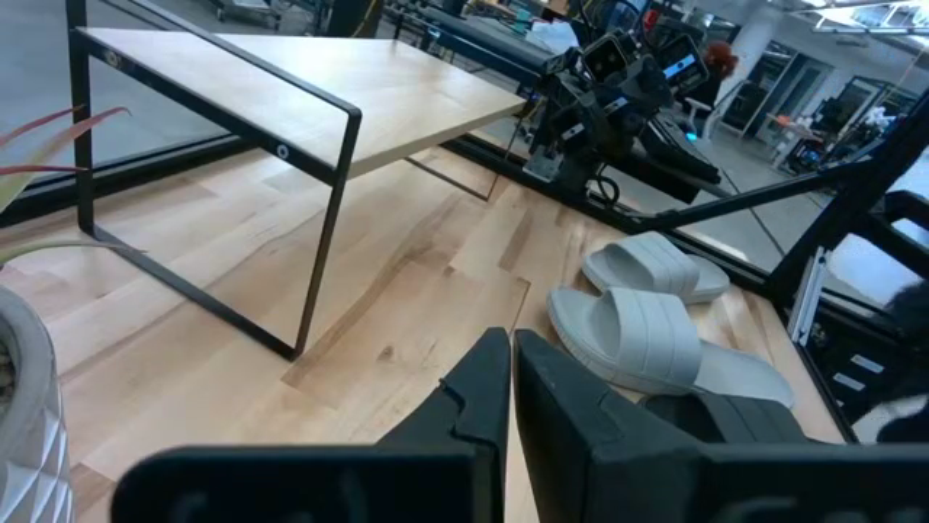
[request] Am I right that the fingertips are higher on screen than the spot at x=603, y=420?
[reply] Yes.
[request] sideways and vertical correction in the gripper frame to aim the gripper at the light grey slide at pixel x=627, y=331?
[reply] Move the gripper 13.4 cm right and 14.6 cm down.
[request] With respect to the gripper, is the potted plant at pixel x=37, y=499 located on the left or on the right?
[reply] From what I can see, left.
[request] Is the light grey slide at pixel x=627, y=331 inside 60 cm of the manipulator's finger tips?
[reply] yes
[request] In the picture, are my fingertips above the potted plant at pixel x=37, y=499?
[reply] Yes.
